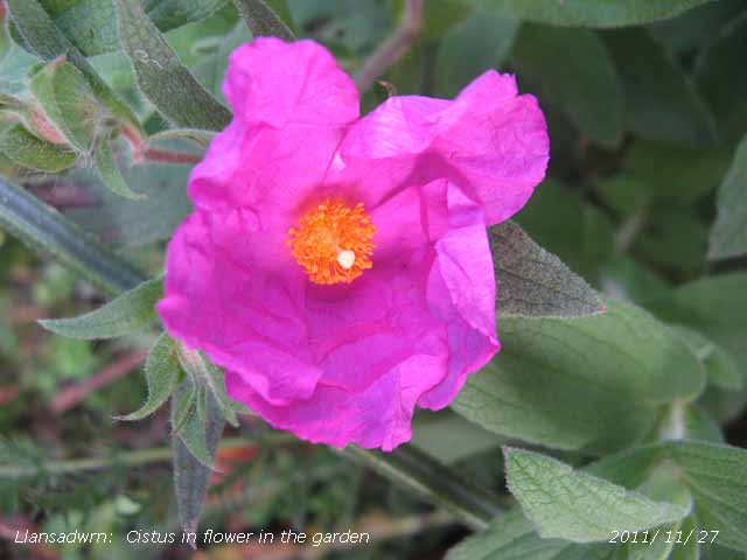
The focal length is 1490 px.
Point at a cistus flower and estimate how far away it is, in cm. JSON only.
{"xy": [347, 242], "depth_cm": 24.0}
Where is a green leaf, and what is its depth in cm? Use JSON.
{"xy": [580, 380], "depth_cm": 26.5}
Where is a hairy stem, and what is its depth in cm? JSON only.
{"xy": [433, 483], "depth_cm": 26.6}
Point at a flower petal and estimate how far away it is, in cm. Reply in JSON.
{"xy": [351, 408], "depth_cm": 22.2}
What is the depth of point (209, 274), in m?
0.217
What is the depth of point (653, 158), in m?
0.346
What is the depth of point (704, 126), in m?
0.324
